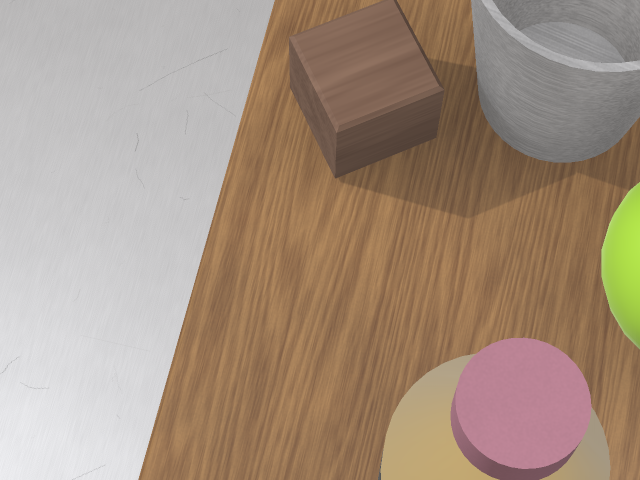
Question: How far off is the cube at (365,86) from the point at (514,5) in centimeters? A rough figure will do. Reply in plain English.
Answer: Taking depth into account, the point at (514,5) and the cube at (365,86) are 7cm apart.

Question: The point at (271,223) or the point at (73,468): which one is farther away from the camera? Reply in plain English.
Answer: Depth comparison of the point at (271,223) and the point at (73,468): the farther is the point at (73,468).

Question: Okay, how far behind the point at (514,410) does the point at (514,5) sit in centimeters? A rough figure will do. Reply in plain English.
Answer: In this image, the point at (514,5) is behind the point at (514,410) by roughly 21cm.

